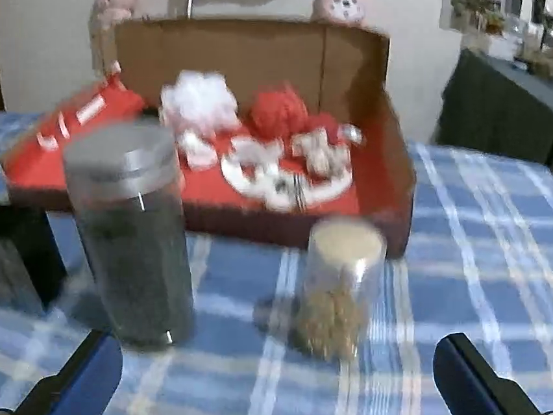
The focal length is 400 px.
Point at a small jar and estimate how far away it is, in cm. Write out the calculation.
Position in the image: (336, 291)
Edge pixels: (299, 278), (371, 297)
Apparent size = sqrt((371 - 299)^2 + (297 - 278)^2) = 74 px
Real size ≈ 4.0 cm
Distance = focal length * real size / apparent size = 400 * 4.0 / 74 = 21.6 cm
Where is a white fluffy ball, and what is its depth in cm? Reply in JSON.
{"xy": [200, 99], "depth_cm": 42.5}
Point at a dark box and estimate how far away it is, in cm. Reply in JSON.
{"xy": [8, 258], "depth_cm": 21.3}
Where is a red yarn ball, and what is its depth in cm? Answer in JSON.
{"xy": [281, 104], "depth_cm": 43.8}
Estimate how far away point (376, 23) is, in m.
1.157
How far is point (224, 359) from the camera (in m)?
0.227
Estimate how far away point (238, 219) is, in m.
0.291
